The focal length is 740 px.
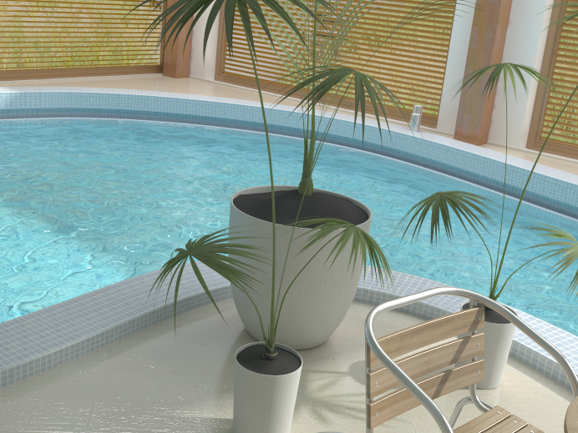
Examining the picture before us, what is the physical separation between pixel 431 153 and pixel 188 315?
5.16 metres

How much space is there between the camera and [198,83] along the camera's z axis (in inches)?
438

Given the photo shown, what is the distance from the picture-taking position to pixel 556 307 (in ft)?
16.3

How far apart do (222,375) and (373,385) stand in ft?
3.83

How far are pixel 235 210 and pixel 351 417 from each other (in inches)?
39.5

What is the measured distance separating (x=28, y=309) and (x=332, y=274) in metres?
1.87

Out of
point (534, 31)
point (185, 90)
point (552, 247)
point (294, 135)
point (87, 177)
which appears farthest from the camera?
point (185, 90)

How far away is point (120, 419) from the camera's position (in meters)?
2.81

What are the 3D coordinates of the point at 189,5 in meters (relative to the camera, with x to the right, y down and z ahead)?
(-0.27, -0.57, 1.98)

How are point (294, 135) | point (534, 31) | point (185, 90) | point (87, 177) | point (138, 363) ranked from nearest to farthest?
1. point (138, 363)
2. point (87, 177)
3. point (534, 31)
4. point (294, 135)
5. point (185, 90)

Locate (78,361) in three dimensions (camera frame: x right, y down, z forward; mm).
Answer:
(-894, 617, 3165)

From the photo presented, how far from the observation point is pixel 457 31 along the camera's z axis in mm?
8751

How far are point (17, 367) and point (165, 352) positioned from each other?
0.64 m

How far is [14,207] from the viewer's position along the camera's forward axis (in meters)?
5.70

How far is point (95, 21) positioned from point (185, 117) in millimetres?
7547

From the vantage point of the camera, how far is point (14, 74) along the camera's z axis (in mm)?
9672

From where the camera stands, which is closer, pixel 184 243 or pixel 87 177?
pixel 184 243

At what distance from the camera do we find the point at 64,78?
10104mm

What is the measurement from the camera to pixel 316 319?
3335 millimetres

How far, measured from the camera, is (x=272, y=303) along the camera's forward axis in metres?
2.63

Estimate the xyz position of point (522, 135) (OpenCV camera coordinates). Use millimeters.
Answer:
(2685, -935, 8563)

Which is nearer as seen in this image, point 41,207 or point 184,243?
point 184,243

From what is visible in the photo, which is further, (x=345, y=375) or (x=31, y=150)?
(x=31, y=150)
